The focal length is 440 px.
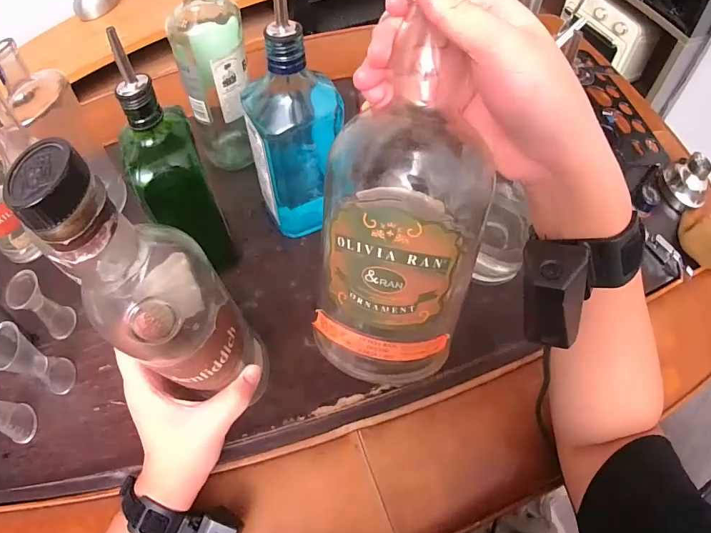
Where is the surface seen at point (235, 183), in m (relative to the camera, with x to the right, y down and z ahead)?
(-0.145, -0.101, 0.514)

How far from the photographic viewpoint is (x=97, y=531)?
30.5 centimetres

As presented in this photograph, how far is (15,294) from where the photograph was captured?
0.339 metres

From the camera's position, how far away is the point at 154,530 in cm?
26.5

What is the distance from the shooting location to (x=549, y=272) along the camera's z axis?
0.628 ft

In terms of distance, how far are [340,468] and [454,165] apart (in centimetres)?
27.6

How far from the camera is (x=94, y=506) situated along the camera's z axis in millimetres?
320

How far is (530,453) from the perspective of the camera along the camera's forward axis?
360mm

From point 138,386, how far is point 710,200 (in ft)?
2.503

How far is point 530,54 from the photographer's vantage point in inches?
6.41

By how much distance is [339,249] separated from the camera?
0.739ft

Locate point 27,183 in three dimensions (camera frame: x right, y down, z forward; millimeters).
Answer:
(-111, -29, 117)

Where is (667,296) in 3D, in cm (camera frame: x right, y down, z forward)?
(37.9, 3.3, 43.5)

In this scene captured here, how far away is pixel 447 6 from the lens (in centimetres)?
16.5

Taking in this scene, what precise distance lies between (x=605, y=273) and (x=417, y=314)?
0.363 ft
